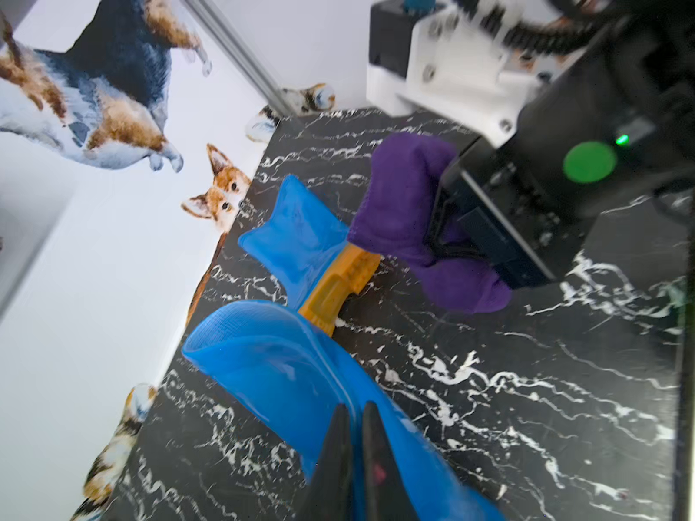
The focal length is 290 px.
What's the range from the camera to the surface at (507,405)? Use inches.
Close to 11.9 in.
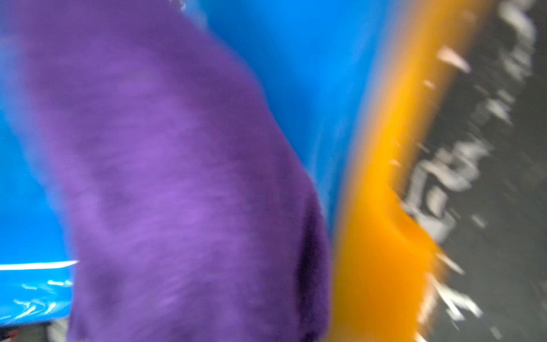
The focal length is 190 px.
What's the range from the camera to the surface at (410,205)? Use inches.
Close to 4.1 in.
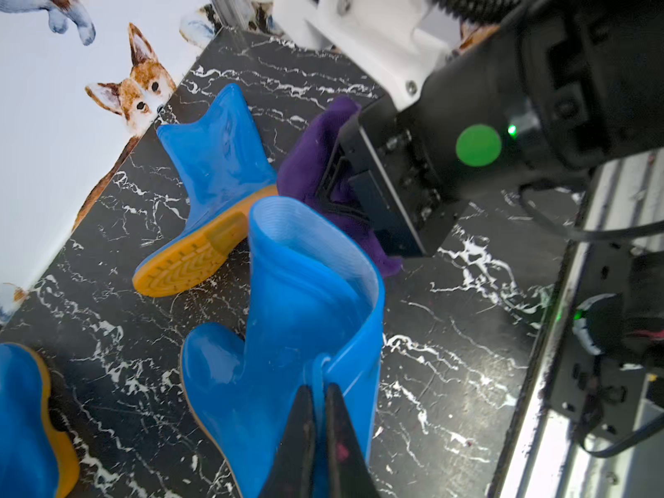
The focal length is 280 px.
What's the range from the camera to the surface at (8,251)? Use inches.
Close to 17.2 in.
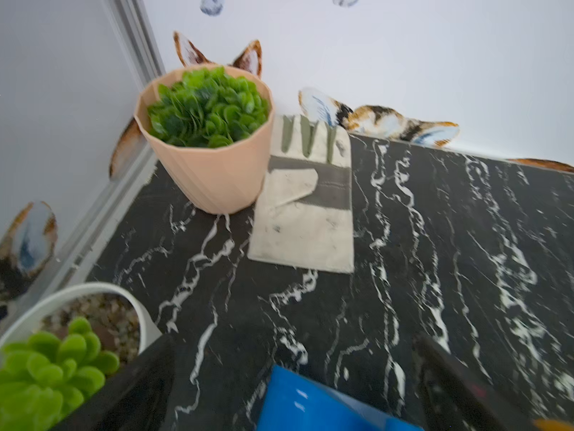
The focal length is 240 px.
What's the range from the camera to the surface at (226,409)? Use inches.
Close to 8.6 in.
